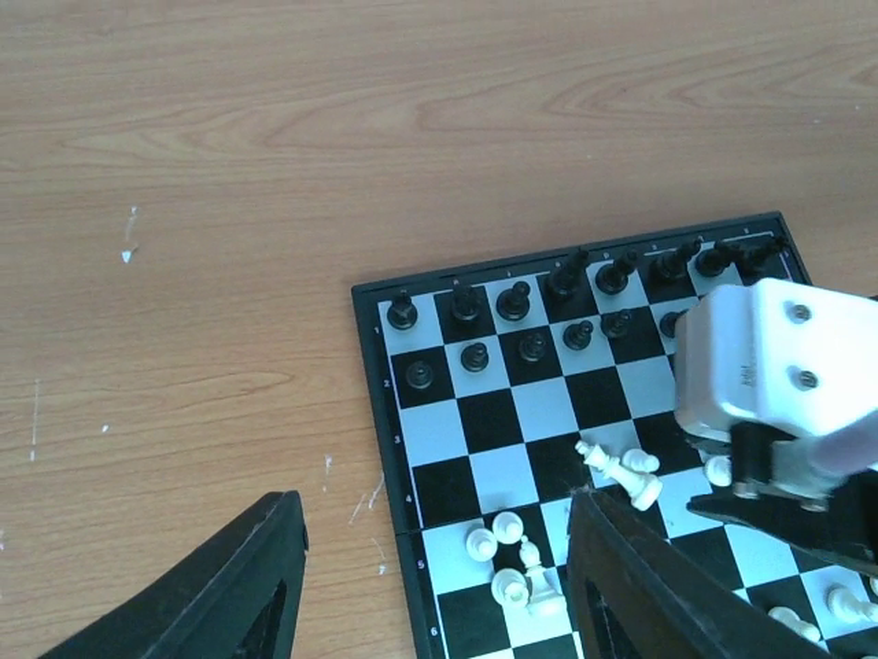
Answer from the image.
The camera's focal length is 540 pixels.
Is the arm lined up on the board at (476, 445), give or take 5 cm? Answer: No.
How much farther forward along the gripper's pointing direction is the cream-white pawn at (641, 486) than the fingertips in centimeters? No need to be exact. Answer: About 14 cm.
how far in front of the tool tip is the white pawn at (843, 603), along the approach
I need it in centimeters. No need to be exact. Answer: About 12 cm.
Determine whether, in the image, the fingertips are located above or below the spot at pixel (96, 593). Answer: Above.
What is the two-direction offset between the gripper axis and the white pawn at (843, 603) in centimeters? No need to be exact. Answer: Right by 21 cm, down by 17 cm.
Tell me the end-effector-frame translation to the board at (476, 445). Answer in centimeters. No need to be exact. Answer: Right by 2 cm, down by 11 cm, forward by 17 cm.
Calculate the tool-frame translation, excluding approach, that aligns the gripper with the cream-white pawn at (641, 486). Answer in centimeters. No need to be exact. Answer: Right by 10 cm, down by 12 cm.
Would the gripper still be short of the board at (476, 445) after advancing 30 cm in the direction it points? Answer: No.
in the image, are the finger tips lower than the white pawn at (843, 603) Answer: No.
